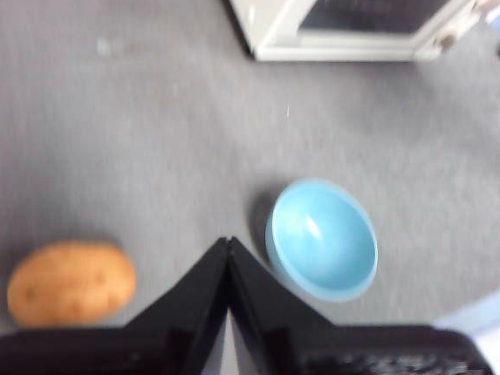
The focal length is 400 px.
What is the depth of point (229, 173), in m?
0.457
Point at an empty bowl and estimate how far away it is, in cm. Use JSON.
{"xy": [323, 238], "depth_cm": 44.9}
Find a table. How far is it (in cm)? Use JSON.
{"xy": [117, 135], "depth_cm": 42.8}
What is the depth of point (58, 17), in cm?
47.0
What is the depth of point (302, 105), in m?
0.549
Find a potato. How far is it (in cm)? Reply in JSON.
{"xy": [71, 282], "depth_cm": 29.4}
